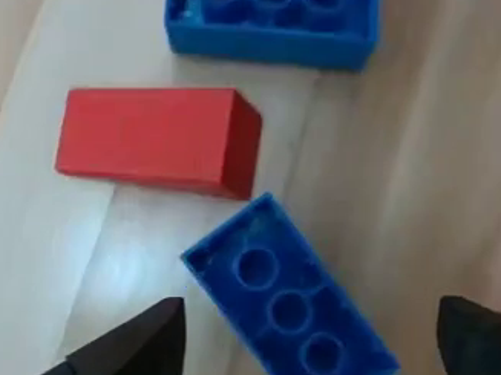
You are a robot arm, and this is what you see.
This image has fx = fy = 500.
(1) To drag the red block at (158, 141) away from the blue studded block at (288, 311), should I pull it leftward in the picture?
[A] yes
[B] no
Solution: [A] yes
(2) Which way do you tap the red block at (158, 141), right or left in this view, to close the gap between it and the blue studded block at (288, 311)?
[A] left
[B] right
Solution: [B] right
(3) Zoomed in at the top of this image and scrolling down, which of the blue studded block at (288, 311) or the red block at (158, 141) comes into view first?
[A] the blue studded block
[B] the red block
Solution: [B] the red block
